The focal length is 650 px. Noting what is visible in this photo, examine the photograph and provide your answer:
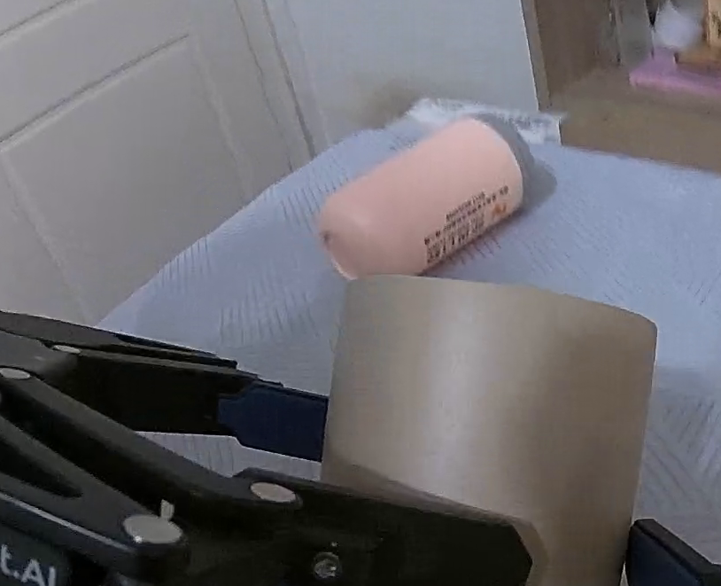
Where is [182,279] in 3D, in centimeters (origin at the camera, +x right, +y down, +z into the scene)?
(-11.8, -1.1, 42.5)

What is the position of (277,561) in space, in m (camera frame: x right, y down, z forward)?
(-0.013, 0.037, 0.088)

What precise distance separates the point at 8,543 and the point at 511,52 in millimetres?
1176

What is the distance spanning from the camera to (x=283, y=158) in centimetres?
154.8

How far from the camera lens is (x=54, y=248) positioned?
119.7 centimetres

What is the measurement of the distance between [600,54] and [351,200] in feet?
1.98

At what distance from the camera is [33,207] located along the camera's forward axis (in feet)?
3.76

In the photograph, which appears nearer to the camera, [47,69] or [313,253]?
[313,253]

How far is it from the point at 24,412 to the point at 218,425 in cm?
8.1

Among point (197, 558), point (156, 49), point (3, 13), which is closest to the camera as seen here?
point (197, 558)

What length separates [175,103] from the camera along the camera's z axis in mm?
1313

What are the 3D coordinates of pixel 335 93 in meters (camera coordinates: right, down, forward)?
(-0.067, -0.461, 1.484)

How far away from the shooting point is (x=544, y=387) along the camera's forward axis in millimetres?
98

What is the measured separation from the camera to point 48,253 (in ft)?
3.90

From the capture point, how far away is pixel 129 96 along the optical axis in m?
1.24

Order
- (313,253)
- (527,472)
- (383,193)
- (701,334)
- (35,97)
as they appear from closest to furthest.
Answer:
(527,472), (701,334), (383,193), (313,253), (35,97)

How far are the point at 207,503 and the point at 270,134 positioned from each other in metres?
1.48

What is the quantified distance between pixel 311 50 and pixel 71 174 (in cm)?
60.0

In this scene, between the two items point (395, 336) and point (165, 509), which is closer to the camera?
point (165, 509)

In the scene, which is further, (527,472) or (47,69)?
(47,69)

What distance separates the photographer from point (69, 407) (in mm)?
107

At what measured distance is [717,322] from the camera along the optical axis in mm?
259

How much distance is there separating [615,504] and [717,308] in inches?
7.78
